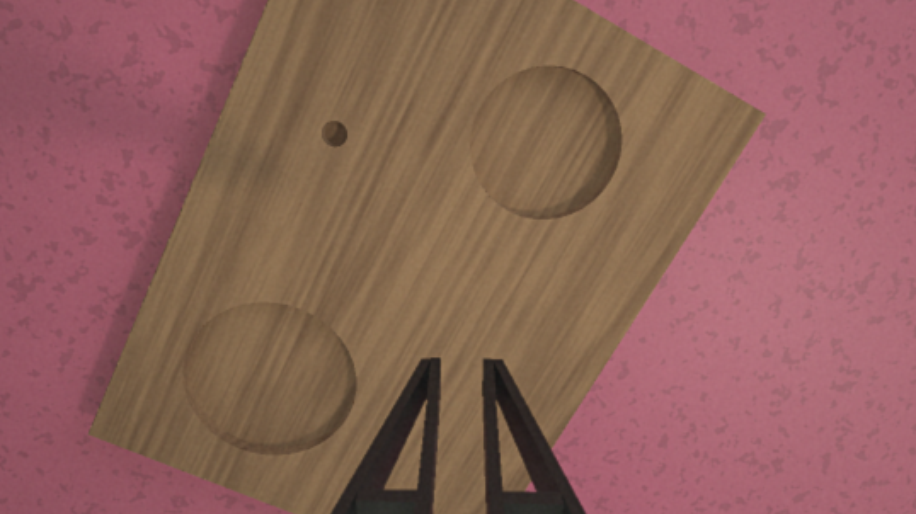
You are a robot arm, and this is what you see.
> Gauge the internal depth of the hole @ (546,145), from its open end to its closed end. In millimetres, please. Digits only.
4
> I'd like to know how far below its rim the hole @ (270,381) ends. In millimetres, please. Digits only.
4
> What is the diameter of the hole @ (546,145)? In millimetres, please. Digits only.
42
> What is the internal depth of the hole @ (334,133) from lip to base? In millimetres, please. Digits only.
4
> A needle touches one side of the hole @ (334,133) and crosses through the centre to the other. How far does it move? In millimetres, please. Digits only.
7
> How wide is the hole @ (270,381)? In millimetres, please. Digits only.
51
